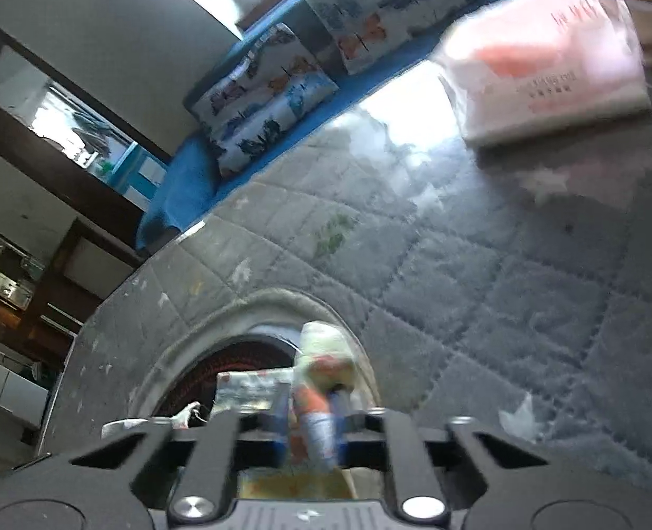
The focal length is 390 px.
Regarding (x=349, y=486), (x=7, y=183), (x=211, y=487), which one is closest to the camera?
(x=211, y=487)

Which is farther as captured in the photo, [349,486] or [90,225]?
[90,225]

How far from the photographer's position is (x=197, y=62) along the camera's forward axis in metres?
1.67

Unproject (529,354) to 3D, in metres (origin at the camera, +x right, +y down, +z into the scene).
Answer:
(0.078, 0.033, 0.133)

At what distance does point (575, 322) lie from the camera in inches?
4.96

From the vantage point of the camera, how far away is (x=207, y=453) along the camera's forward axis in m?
0.07

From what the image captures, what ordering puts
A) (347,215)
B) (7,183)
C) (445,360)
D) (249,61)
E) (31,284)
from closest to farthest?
(445,360)
(347,215)
(249,61)
(7,183)
(31,284)

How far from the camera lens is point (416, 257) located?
203 mm

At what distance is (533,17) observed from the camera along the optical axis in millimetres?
154

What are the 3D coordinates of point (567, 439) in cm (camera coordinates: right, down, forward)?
(8.3, 5.7, 10.5)

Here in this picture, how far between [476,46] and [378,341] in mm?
172

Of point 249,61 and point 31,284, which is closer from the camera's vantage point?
point 249,61

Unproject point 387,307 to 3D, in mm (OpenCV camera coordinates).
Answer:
(31, 21, 197)

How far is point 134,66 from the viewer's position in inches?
64.66

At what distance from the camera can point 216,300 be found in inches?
12.98

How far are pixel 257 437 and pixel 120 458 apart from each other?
3.4cm

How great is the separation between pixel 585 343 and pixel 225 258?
1.035 ft

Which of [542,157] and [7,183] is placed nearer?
[542,157]

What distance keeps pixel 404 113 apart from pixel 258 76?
1.43m

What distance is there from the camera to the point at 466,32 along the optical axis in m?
0.19

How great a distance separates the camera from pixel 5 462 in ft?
9.57

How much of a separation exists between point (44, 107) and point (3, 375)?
2.99 m

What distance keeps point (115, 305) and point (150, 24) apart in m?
1.63
